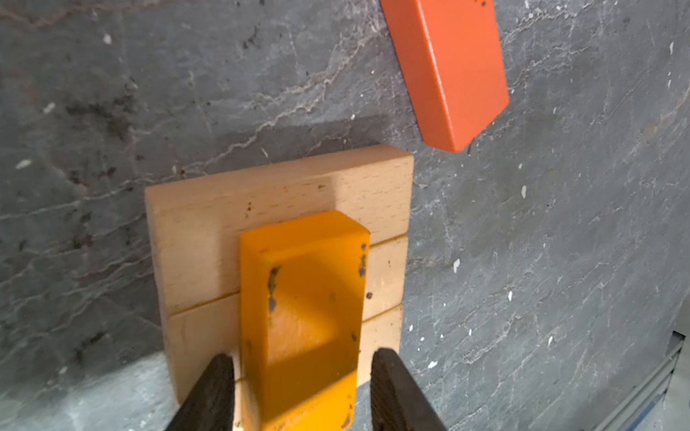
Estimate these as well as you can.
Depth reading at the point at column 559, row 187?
21.1 cm.
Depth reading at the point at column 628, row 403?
46.2 cm.
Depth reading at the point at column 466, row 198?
16.4 cm.
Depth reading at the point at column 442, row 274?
17.2 cm.
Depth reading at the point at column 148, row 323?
9.7 cm.
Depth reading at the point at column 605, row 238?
27.6 cm.
